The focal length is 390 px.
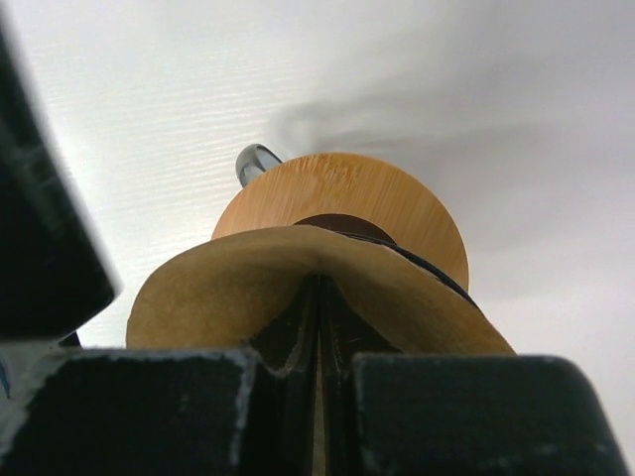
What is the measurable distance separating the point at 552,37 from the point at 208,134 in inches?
8.86

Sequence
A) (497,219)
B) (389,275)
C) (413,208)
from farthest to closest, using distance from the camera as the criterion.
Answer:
(497,219)
(413,208)
(389,275)

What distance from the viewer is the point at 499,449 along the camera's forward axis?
0.093ft

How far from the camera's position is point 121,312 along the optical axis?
304mm

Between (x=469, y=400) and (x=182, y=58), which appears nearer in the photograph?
(x=469, y=400)

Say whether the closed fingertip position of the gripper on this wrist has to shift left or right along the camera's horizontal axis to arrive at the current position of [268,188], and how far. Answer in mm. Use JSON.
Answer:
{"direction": "left", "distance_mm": 22}

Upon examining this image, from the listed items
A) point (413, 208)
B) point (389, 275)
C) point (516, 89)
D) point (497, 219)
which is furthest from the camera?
point (497, 219)

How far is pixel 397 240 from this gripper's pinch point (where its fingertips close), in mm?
39

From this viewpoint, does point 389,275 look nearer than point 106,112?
Yes

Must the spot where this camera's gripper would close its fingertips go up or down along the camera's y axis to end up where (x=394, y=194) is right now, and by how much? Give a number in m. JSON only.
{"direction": "up", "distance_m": 0.036}

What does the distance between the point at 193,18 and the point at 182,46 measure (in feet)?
0.061

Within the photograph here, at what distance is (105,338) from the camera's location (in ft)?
1.024

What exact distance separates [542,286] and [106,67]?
0.336 meters

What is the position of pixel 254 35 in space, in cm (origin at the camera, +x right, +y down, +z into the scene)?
(-4.3, -13.1, 24.6)

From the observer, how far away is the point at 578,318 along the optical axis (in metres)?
0.276

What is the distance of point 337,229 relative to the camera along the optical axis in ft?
0.539

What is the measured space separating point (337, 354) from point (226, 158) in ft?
0.715

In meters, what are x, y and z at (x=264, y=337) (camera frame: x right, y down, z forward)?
(-0.013, 0.022, 0.086)

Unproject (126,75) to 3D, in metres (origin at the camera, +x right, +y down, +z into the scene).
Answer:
(-0.132, -0.111, 0.258)

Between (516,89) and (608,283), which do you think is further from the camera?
(608,283)

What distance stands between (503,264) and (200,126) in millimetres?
230

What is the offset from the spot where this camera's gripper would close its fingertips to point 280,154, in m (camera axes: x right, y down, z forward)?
(-0.027, -0.075, 0.114)

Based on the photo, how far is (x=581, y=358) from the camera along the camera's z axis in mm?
284

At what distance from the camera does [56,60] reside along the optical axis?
10.24 inches

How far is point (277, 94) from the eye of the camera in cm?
25.4

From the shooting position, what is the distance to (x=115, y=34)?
0.252 m

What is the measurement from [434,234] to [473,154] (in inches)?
4.63
